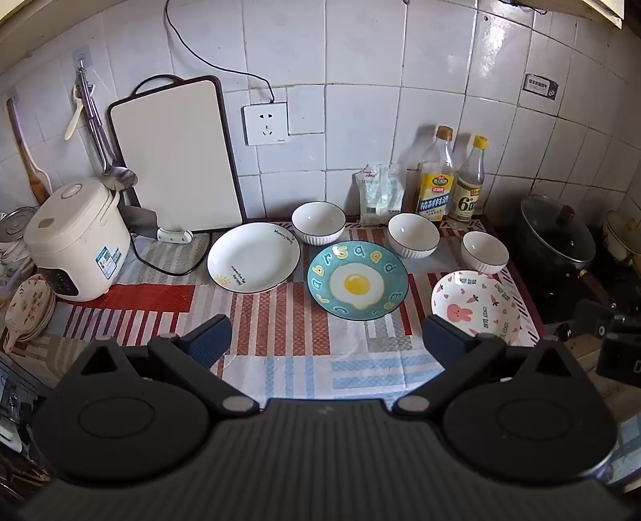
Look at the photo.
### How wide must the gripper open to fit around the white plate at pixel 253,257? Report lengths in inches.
approximately 7.7 inches

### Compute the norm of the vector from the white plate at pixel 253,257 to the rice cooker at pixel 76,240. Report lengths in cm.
approximately 39.3 centimeters

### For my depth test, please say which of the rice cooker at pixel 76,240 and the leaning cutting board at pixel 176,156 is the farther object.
the leaning cutting board

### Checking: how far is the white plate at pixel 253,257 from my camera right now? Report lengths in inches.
approximately 24.9 inches

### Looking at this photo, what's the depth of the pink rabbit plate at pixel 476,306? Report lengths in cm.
approximately 53.7 centimeters

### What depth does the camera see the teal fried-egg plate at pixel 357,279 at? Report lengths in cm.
approximately 59.3 centimeters

